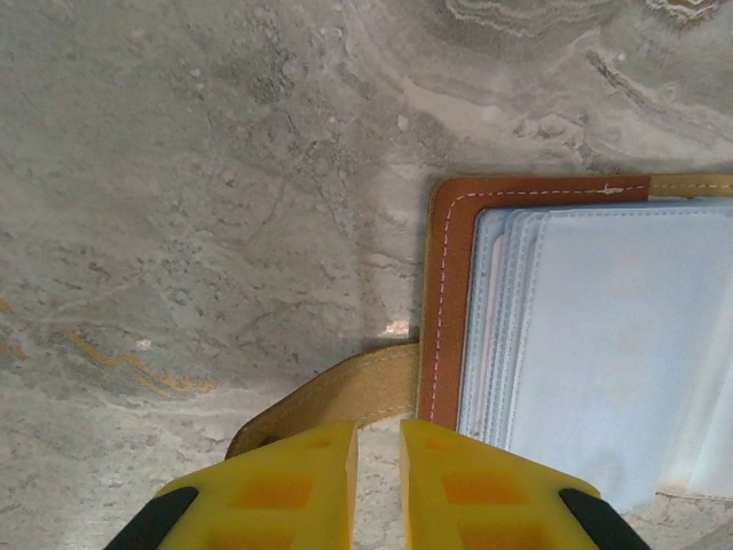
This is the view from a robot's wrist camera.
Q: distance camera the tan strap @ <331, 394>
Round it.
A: 11 cm
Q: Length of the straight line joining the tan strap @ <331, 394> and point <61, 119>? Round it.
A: 8 cm
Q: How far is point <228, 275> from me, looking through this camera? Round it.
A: 10 cm
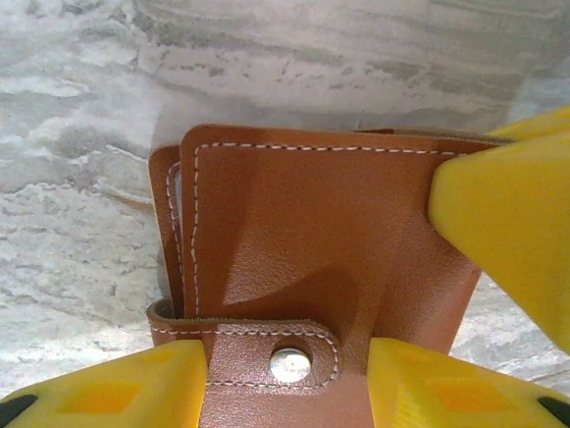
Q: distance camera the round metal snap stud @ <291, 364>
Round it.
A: 9 cm
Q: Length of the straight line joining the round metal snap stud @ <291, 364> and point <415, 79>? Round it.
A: 7 cm
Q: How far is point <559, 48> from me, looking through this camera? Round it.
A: 10 cm
